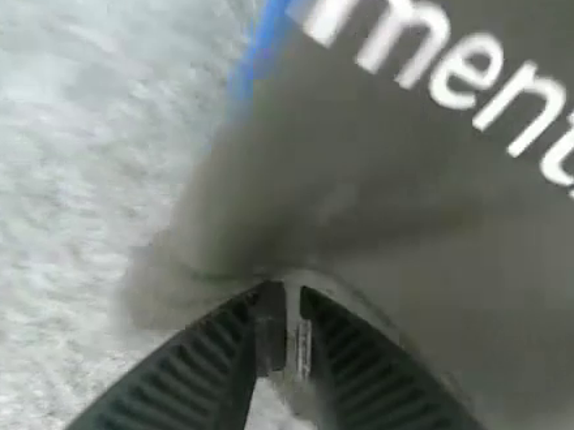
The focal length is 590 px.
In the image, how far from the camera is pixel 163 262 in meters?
0.17

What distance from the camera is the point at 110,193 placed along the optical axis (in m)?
0.16

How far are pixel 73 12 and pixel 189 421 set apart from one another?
0.310ft

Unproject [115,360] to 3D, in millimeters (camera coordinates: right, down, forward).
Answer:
(-53, 45, 187)

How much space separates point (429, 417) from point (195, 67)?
0.09m

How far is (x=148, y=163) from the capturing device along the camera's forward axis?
0.15m

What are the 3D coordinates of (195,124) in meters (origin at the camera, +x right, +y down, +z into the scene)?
(-0.022, -0.022, 0.145)

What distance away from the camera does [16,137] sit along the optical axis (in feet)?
0.50

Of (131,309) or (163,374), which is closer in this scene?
(163,374)

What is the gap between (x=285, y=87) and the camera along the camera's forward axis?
0.12m

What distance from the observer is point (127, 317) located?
178mm

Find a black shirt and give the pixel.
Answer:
(485,231)

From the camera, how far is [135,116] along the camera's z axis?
0.479 feet

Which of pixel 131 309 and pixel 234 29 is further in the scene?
pixel 131 309

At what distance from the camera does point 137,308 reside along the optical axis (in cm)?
17.6

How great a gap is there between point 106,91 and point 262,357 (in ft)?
0.24

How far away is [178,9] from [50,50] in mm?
33
